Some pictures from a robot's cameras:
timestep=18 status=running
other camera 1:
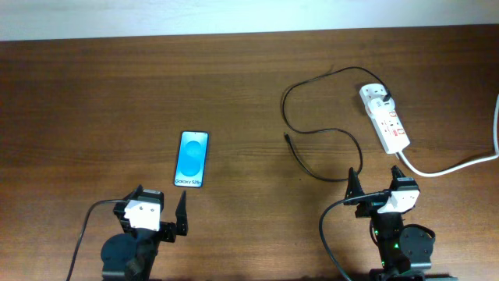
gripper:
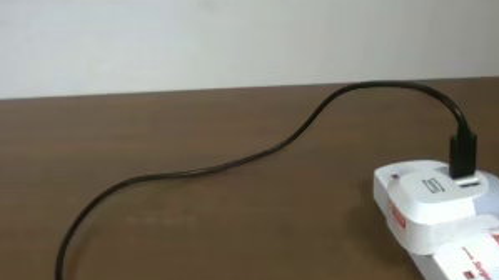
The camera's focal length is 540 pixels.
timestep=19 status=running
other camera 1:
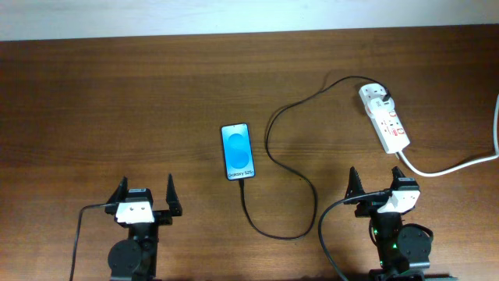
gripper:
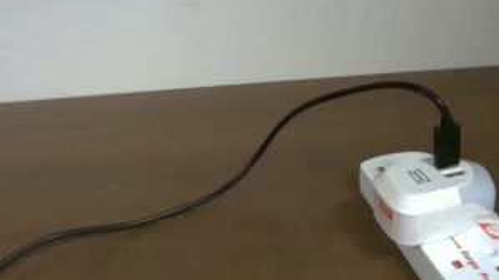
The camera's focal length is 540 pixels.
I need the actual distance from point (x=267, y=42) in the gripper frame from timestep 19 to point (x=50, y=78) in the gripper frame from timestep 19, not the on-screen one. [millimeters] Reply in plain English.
The real-world distance between point (x=267, y=42) in the gripper frame from timestep 19 and point (x=50, y=78) in the gripper frame from timestep 19 is approximately 256 millimeters.

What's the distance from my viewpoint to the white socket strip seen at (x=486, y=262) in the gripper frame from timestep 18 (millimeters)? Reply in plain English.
The depth at the white socket strip seen at (x=486, y=262) in the gripper frame from timestep 18 is 306 millimeters.

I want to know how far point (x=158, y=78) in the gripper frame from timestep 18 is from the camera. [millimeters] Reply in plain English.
Judging by eye, point (x=158, y=78) in the gripper frame from timestep 18 is 635 millimeters from the camera.

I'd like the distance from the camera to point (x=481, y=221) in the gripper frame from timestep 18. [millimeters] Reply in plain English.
The depth at point (x=481, y=221) in the gripper frame from timestep 18 is 321 millimeters.

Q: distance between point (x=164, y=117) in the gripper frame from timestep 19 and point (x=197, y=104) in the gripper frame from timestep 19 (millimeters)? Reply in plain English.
Measured point to point, point (x=164, y=117) in the gripper frame from timestep 19 and point (x=197, y=104) in the gripper frame from timestep 19 are 41 millimeters apart.

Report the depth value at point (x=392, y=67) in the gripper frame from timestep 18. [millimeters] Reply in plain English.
From where the picture was taken, point (x=392, y=67) in the gripper frame from timestep 18 is about 611 millimeters away.

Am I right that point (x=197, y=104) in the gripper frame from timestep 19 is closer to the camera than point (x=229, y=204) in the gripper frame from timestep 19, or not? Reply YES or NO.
NO

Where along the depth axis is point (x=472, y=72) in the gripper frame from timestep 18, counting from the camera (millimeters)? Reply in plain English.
The depth of point (x=472, y=72) in the gripper frame from timestep 18 is 607 millimeters.

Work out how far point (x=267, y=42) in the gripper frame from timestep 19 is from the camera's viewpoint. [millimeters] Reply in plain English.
The depth of point (x=267, y=42) in the gripper frame from timestep 19 is 607 millimeters.

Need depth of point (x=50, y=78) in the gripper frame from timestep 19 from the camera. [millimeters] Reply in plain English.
The camera sees point (x=50, y=78) in the gripper frame from timestep 19 at a depth of 636 millimeters.

